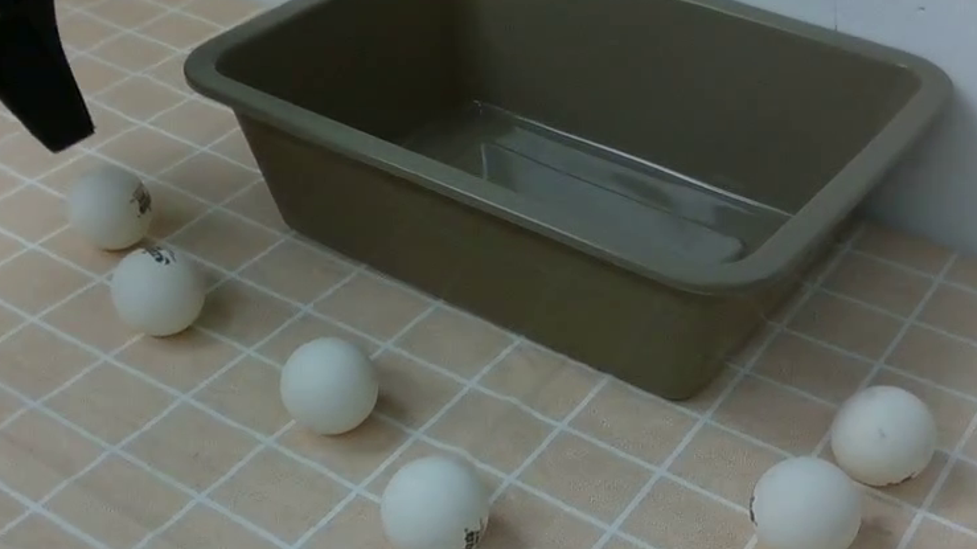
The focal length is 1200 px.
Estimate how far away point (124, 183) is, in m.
0.58
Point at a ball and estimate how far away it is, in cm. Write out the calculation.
Location: (808, 499)
Edge pixels: (750, 510), (861, 510)
Size in pixels = 861 − 750 = 111 px
Real size ≈ 3.9 cm
Distance = focal length × real size / size in pixels = 1200 × 3.9 / 111 = 42.2 cm
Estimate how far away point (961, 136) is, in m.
0.58
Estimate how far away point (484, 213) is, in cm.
49.0
